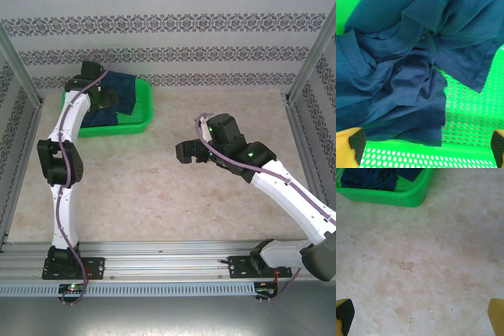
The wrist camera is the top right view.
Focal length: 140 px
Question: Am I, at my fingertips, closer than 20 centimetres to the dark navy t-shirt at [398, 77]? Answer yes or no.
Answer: Yes

